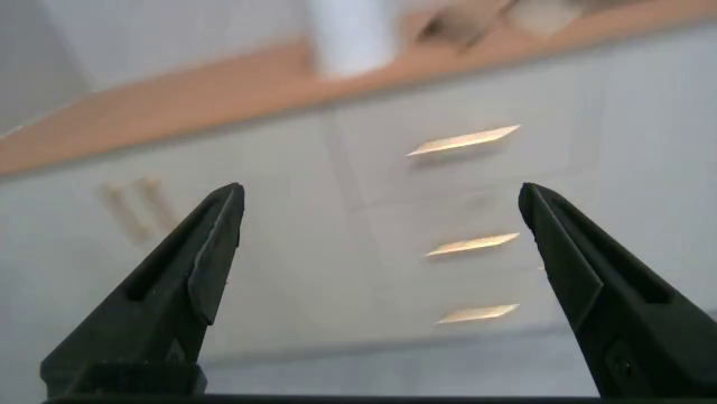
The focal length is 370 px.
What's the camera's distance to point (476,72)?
53.3 cm
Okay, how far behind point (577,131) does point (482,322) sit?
30.0 cm
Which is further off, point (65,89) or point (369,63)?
Point (65,89)
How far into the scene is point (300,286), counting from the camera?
83.4 cm
